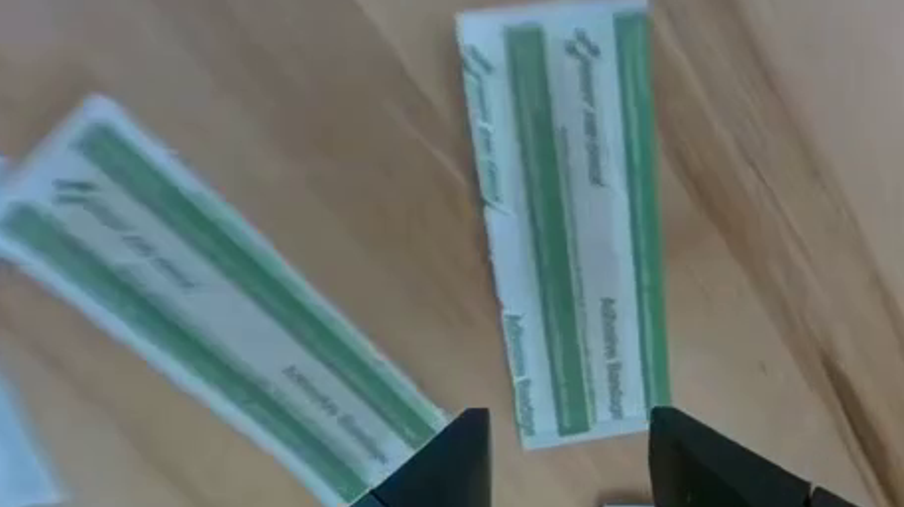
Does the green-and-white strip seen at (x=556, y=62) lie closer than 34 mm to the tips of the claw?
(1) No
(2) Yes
1
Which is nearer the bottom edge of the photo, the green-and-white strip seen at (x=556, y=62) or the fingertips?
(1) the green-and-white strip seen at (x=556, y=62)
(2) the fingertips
2
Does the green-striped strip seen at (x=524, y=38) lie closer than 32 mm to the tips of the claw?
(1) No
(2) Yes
1
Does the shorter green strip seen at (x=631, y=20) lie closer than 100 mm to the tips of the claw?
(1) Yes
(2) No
1
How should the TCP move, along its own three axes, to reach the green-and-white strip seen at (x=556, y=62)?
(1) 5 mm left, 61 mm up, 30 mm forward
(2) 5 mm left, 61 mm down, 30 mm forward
1
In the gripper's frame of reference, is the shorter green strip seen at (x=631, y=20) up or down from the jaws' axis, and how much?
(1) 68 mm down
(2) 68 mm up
2
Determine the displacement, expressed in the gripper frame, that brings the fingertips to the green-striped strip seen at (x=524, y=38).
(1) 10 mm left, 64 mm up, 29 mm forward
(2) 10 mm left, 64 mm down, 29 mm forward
1
